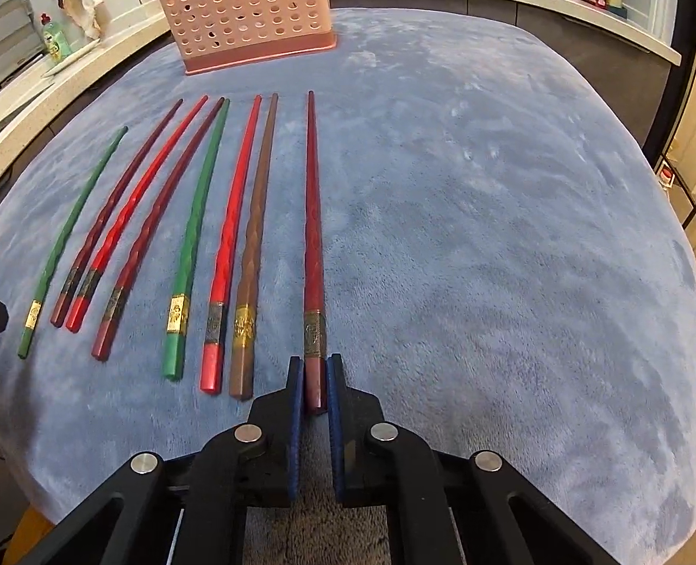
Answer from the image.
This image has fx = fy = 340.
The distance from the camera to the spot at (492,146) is 7.5 inches.
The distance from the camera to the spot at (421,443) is 2.8 inches.
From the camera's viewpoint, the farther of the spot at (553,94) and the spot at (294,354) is the spot at (553,94).
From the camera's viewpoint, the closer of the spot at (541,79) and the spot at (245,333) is the spot at (245,333).
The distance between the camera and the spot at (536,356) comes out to 4.7 inches.
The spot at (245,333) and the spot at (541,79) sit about 14.0 inches from each other.
